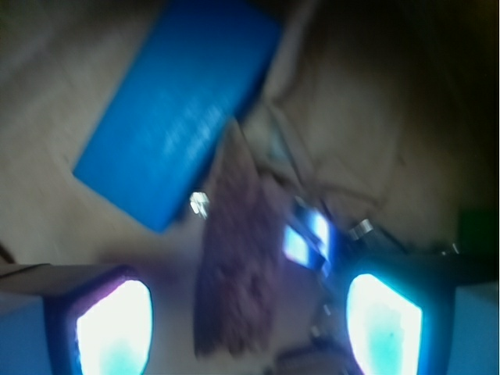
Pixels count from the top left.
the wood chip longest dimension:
6.3 centimetres
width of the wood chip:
2.5 centimetres
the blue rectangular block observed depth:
7.3 centimetres
